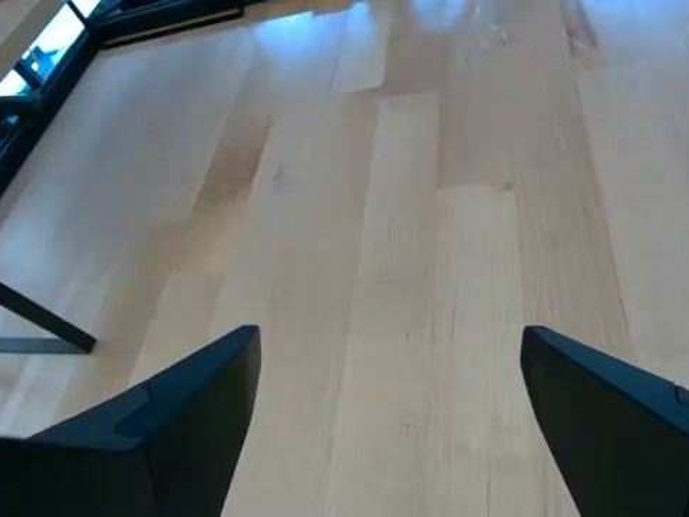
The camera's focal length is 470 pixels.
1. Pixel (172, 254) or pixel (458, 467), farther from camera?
Pixel (172, 254)
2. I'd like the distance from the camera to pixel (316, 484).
About 220 millimeters
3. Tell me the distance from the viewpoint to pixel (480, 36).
About 374 millimeters
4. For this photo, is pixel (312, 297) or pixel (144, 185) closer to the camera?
Pixel (312, 297)
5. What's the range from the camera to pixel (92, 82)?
About 533 millimeters
